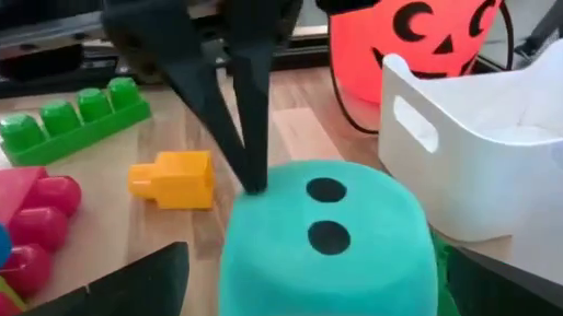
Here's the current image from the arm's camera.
Counting sideways only, which of the green brick located at (36, 143) or the teal die located at (328, 271) sits farther from the right side of the frame?
the green brick
Consider two statements: the green brick located at (36, 143) is to the right of the teal die located at (328, 271), and the green brick located at (36, 143) is to the left of the teal die located at (328, 271). Which statement fails, the first claim or the second claim?
the first claim
Leaving out the nearer of the green brick located at (36, 143) and the teal die located at (328, 271) to the camera, is the teal die located at (328, 271) the one left?
no
